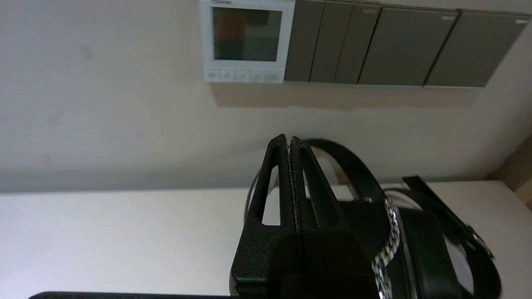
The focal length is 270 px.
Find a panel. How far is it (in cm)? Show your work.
Location: (246, 41)
Edge pixels: (202, 41), (288, 41)
Apparent size = 288 - 202 = 86 px
True size: about 8.4 cm
Distance = focal length * true size / apparent size = 270 * 8.4 / 86 = 26.4 cm
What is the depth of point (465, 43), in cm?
28.8
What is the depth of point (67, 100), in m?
0.307
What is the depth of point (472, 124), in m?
0.390
